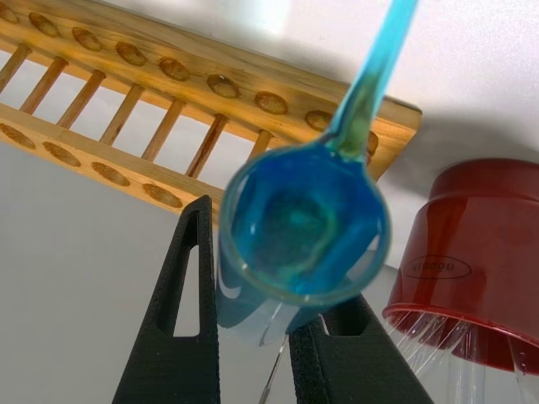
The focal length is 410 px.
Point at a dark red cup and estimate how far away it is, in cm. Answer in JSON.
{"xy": [490, 266], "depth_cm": 18.4}
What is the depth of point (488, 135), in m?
0.20
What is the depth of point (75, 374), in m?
0.38
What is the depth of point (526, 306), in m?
0.17
